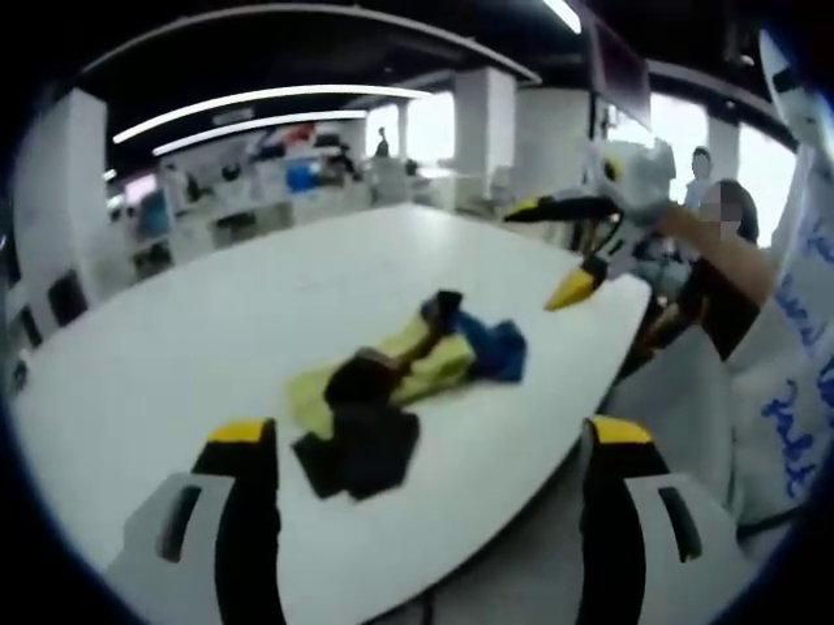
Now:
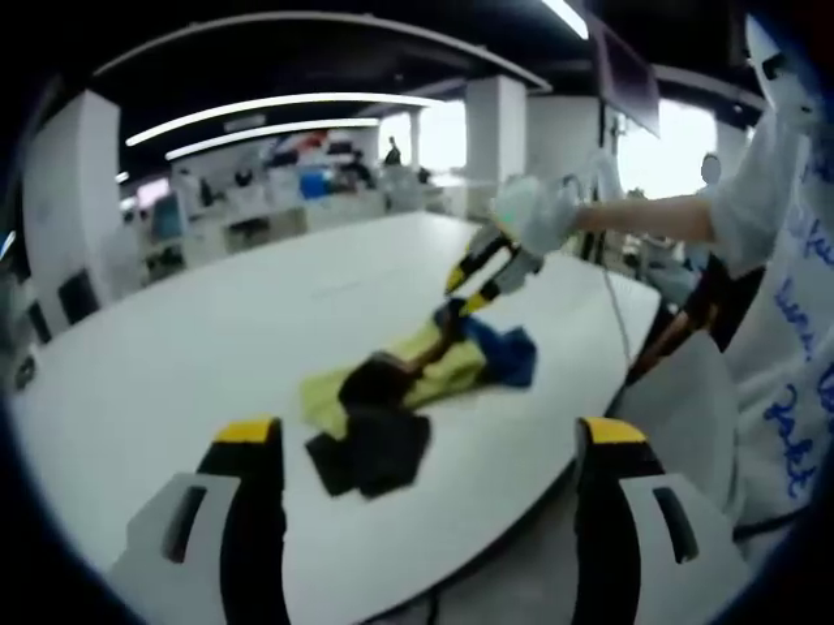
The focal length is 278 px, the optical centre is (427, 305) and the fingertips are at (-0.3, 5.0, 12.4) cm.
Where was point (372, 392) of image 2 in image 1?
[357, 390]
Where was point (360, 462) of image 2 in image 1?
[348, 463]
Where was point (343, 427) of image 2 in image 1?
[329, 427]
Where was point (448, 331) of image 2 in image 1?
[436, 326]
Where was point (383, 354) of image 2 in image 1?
[368, 351]
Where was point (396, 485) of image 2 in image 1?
[386, 485]
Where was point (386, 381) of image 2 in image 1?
[372, 379]
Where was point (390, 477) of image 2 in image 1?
[379, 477]
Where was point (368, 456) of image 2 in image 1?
[355, 456]
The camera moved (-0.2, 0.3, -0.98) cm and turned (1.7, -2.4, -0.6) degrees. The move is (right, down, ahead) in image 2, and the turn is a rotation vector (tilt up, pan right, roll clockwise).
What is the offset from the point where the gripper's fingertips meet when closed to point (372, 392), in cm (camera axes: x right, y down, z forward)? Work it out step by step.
In image 1: (357, 390)
Lens distortion: small
Corrected for the turn = (357, 390) rotated by (-1.7, 2.4, 0.6) degrees = (368, 398)
Shift in y = 398 - 392 = 6 px, too small to triangulate
Depth by eye ≈ 30.3 cm
Right of the camera ≈ -6.3 cm
Down from the camera ≈ 10.0 cm
From the fingertips = (right, down, depth) - fingertips = (-6.3, 10.0, 30.3) - (-0.3, 5.0, 12.4) = (-6.0, 5.0, 17.9) cm
Between the fingers? no
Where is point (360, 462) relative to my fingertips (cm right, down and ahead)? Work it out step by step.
In image 1: (348, 463)
Lens distortion: too large to triangulate
Depth by eye ≈ 24.4 cm
Right of the camera ≈ -6.8 cm
Down from the camera ≈ 16.1 cm
From the fingertips = (right, down, depth) - fingertips = (-6.8, 16.1, 24.4) - (-0.3, 5.0, 12.4) = (-6.5, 11.1, 12.0) cm
Between the fingers? no
